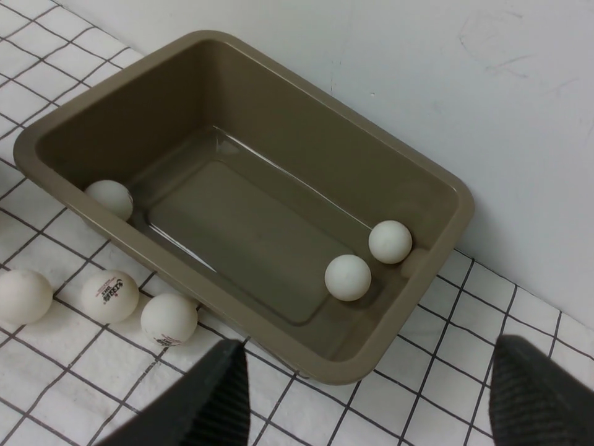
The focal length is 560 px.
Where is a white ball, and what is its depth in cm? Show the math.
Location: (20, 292)
Endpoints: (17, 323), (23, 270)
Apparent size = √((23 − 17)² + (323 − 270)²) = 53 px
Real size ≈ 3.8 cm
Distance = focal length × real size / apparent size = 560 × 3.8 / 53 = 40.2 cm
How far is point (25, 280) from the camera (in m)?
0.402
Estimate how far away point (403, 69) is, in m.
0.468
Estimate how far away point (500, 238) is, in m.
0.538
